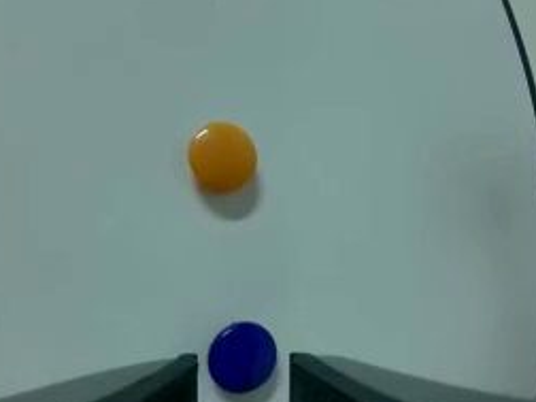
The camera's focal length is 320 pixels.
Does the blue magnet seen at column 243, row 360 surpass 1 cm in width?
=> yes
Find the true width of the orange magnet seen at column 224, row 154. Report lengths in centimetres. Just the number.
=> 2.8
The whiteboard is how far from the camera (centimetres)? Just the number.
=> 19.3
